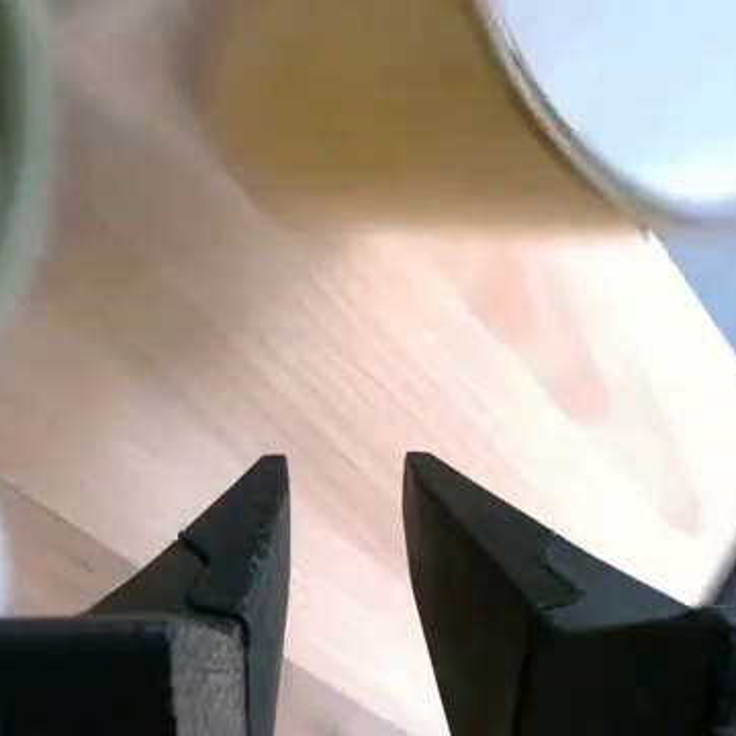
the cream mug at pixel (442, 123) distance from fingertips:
57 millimeters.
